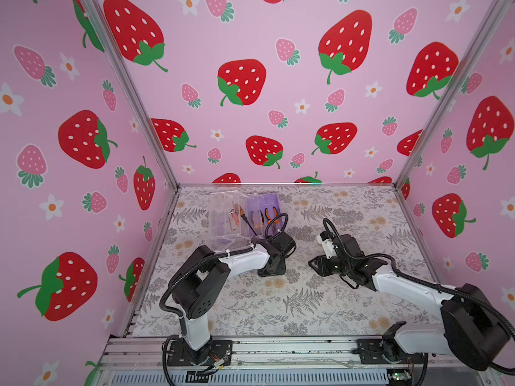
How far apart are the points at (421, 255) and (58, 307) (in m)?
1.234
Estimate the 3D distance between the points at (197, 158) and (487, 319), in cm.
114.2
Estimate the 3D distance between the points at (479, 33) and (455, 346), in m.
0.930
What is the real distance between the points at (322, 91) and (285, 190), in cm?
49.3
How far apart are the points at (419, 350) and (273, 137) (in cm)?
90.4
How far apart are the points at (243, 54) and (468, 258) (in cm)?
106.3
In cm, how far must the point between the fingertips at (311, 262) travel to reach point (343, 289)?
16.3
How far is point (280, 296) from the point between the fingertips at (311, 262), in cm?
17.1
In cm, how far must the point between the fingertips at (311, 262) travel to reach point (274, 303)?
20.0
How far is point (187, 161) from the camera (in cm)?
114.9
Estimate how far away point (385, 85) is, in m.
0.897
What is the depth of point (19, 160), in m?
0.509
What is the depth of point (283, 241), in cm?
75.6
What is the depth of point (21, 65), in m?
0.515
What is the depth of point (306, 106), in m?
0.955
